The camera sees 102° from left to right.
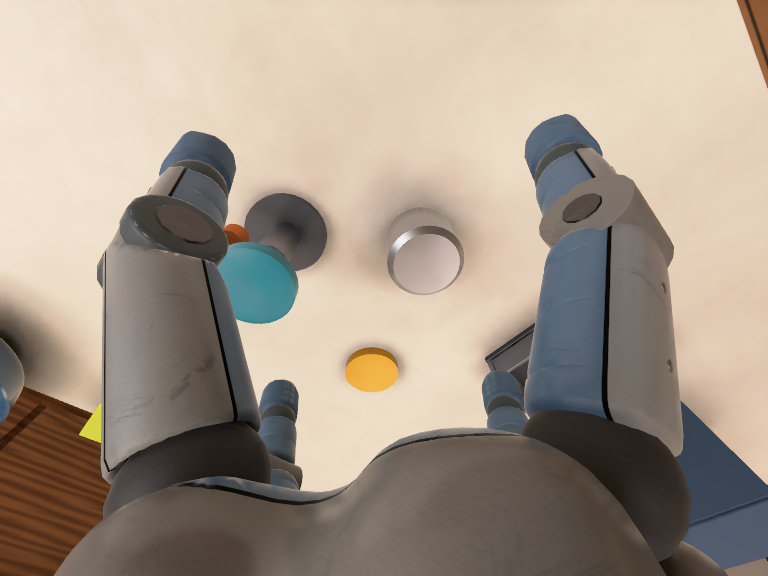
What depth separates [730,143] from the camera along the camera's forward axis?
0.888 ft

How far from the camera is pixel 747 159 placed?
0.28 m

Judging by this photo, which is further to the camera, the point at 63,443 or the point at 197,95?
the point at 63,443

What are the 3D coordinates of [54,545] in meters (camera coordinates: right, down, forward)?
(-1.223, 0.956, 1.158)

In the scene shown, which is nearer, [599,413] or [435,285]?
[599,413]

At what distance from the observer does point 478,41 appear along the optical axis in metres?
0.23

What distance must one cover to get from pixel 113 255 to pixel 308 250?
0.795 feet

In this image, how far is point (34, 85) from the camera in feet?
0.78

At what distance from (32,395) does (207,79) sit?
6.440ft

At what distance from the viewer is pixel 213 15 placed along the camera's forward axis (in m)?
0.22

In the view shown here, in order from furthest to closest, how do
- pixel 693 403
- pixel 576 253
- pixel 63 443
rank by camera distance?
pixel 63 443 > pixel 693 403 > pixel 576 253

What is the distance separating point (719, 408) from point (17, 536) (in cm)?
204.6

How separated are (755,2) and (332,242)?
1.30 m

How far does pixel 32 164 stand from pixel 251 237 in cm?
18.5

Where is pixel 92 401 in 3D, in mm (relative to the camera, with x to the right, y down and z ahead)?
(-389, 152, 417)

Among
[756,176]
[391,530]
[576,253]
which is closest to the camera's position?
[391,530]

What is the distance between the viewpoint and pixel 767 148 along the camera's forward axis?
0.27 metres

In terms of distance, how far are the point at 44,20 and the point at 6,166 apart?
12.8cm

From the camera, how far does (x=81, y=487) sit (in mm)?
1302

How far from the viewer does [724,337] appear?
0.39m

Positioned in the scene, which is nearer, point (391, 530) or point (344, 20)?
point (391, 530)

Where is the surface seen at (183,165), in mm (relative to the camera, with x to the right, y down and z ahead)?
(-62, -38, 96)

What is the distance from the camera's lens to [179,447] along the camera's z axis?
4.5 centimetres
